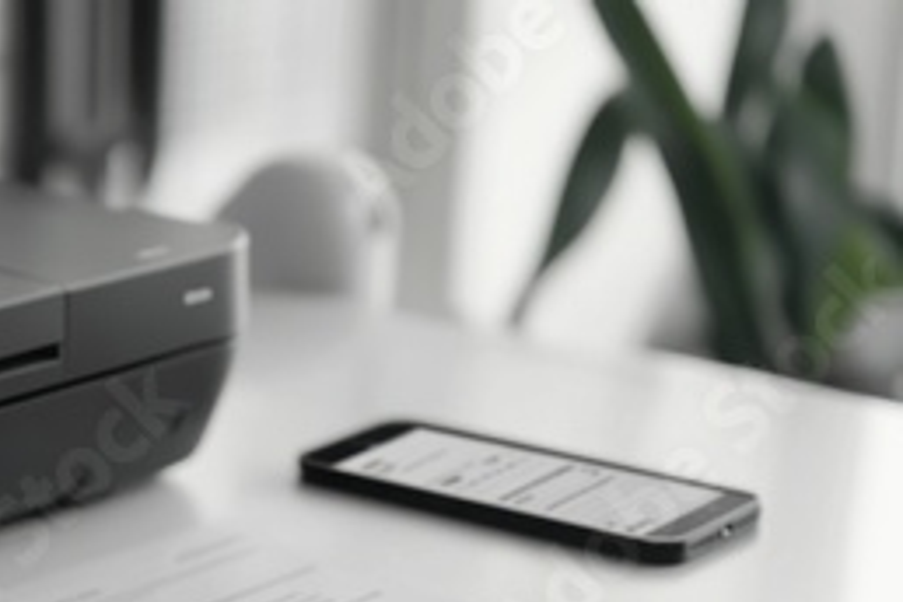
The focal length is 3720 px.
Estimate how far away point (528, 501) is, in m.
1.292
